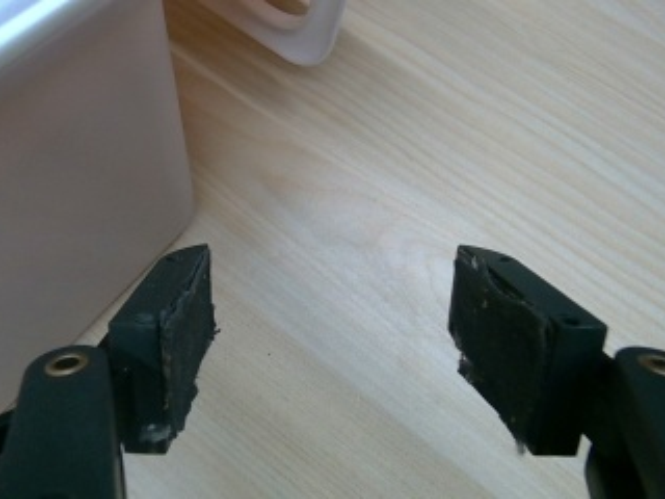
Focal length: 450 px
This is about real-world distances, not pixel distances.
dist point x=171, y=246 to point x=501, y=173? 168 mm.
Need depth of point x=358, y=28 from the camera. 261 mm.
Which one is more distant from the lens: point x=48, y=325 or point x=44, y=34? Point x=48, y=325.
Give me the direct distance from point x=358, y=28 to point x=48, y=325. 223 mm.
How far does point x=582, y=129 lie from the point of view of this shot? 261 mm.
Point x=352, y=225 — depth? 213 mm.
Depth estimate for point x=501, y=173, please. 240 mm.
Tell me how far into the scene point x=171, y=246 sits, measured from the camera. 193 mm.
